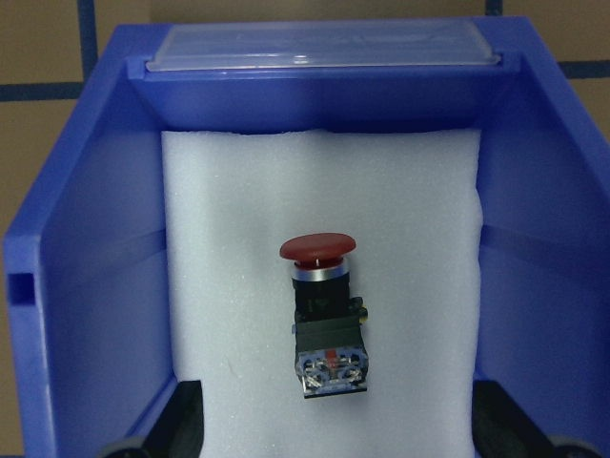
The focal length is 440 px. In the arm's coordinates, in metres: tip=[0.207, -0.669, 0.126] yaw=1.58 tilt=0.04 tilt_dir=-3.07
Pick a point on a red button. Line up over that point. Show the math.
Red button: at (322, 250)
Where the gripper would land: (334, 338)
Gap right in the image ≈ -0.006 m
Gap up in the image ≈ 0.044 m
Image right, in the arm's axes = (cos(yaw), sin(yaw)) = (cos(1.58), sin(1.58)) = (-0.009, 1.000)
Image up, in the arm's axes = (-sin(yaw), cos(yaw)) = (-1.000, -0.009)
Move = gap right × image right + gap up × image up = -0.006 × (-0.009, 1.000) + 0.044 × (-1.000, -0.009) = (-0.044, -0.006) m
Target = tip + move = (0.207, -0.669) + (-0.044, -0.006) = (0.163, -0.675) m
Distance to move = √((-0.044)² + (-0.006)²) = 0.044 m
Lined up before the move (within 0.02 m)? 0.044 ≥ 0.02, so no
